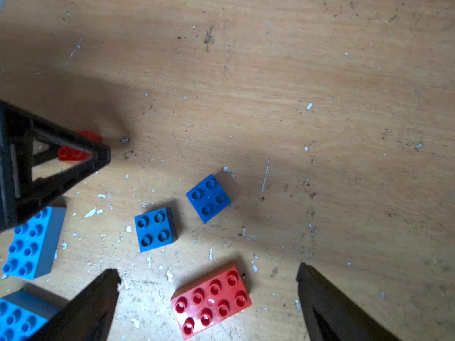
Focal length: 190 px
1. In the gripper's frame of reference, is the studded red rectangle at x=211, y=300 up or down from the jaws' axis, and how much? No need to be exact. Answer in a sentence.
You'd move 3 in down.
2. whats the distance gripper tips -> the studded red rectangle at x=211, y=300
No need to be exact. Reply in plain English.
Distance from the fingertips to the studded red rectangle at x=211, y=300: 3 in.
